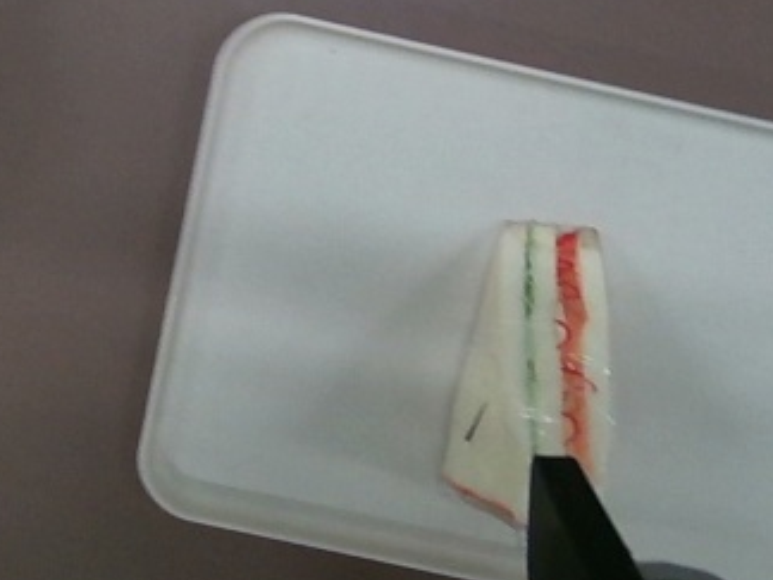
(1) the sandwich at column 540, row 363 broader than 4 cm
Return a boolean.
Solution: True
(2) How long does the sandwich at column 540, row 363 measure from end to end, in cm? Round it.
Solution: 15
